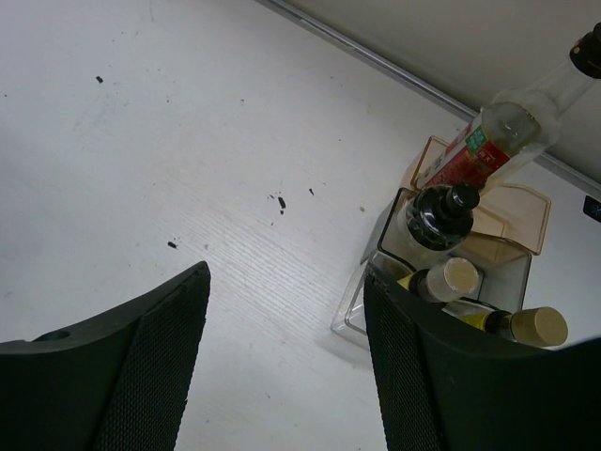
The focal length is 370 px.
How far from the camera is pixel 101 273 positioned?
366mm

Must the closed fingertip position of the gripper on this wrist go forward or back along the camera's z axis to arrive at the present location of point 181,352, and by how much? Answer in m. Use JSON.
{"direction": "back", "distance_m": 0.034}

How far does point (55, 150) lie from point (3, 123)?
6.6 centimetres

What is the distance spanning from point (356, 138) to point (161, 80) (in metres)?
0.261

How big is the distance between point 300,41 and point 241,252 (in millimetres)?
331

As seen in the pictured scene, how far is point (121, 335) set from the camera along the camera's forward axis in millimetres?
78

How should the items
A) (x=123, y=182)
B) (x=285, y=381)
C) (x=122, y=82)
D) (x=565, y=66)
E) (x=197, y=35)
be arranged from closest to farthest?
(x=565, y=66)
(x=285, y=381)
(x=123, y=182)
(x=122, y=82)
(x=197, y=35)

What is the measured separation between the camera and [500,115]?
0.307m

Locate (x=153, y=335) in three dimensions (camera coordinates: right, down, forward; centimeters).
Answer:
(-3.8, 2.7, 9.4)

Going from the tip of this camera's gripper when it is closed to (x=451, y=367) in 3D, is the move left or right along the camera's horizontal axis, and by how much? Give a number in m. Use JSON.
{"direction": "right", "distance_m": 0.032}

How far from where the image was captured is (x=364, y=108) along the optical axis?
50.6 cm

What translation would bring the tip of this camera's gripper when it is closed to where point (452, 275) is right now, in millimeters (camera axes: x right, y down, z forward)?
(115, 16, 114)

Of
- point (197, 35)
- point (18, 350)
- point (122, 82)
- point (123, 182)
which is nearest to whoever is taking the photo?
point (18, 350)

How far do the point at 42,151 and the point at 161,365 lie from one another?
0.409 metres

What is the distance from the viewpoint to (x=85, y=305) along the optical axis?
1.157ft

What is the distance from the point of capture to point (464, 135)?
13.78 inches

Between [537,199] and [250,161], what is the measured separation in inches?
13.50

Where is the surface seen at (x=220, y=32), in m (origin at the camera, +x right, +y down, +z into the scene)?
(-0.113, -0.277, 0.510)

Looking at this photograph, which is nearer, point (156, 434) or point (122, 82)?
point (156, 434)

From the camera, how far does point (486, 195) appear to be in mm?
463

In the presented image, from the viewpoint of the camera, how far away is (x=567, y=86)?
10.48 inches

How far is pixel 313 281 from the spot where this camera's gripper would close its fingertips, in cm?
25.8

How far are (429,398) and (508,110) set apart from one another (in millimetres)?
303

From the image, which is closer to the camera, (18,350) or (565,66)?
(18,350)

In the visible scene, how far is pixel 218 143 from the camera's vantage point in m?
0.444

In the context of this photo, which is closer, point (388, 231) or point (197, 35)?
point (388, 231)

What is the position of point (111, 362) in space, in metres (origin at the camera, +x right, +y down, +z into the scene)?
(-0.038, 0.026, 0.073)
